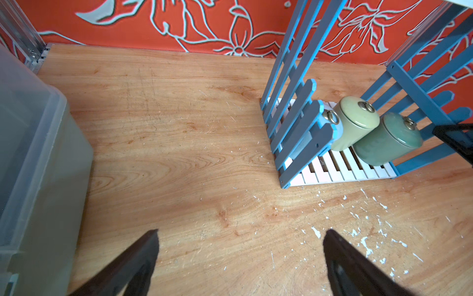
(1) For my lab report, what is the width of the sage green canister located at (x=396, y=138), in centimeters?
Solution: ~7.5 cm.
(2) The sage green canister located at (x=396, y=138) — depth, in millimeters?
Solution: ~303 mm.
